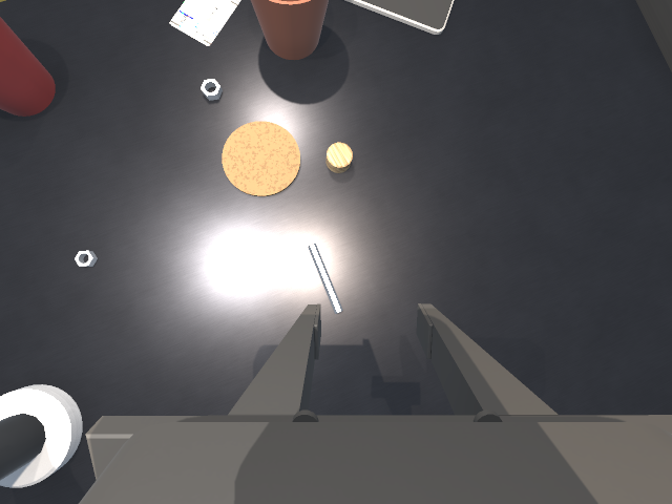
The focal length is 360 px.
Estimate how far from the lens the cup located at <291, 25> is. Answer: approx. 0.355 meters
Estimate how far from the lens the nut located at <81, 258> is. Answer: approx. 0.376 meters
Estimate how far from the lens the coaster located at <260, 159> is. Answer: approx. 0.402 meters
